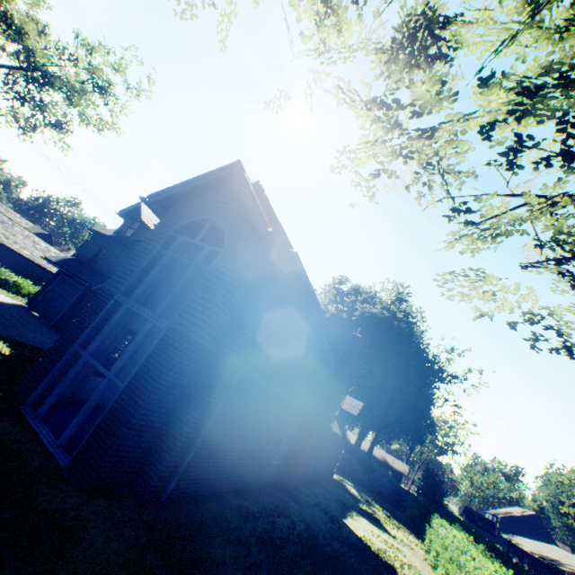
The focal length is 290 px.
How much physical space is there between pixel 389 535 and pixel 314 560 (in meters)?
12.8

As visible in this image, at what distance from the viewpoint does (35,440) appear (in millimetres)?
6652

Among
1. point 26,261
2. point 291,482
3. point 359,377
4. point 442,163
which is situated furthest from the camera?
point 359,377

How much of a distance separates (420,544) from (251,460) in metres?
19.7

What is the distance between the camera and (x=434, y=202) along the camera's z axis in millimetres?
4188

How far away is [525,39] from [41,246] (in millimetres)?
40383

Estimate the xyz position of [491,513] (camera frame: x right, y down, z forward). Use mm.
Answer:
(45589, 50398, 64125)

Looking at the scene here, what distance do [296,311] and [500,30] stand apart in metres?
8.11

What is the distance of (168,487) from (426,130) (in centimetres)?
864

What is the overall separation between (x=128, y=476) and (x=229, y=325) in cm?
409

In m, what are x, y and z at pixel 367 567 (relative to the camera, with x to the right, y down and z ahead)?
(3.06, 10.65, 10.94)

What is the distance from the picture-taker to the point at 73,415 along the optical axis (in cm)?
850

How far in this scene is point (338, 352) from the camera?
14.5 metres

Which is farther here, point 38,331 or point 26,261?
point 26,261

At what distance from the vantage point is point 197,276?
12352 mm

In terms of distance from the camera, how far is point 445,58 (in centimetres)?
294

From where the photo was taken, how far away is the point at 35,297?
20375 millimetres

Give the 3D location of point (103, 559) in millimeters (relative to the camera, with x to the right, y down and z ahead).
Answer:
(-2893, 4280, 4527)

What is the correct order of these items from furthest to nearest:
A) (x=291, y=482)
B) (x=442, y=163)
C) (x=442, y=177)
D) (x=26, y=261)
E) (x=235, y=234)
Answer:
(x=26, y=261) > (x=291, y=482) > (x=235, y=234) > (x=442, y=163) > (x=442, y=177)

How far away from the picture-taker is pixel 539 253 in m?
3.43

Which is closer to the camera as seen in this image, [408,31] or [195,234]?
[408,31]

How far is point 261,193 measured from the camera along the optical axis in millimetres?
9766

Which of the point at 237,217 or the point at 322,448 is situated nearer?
the point at 237,217
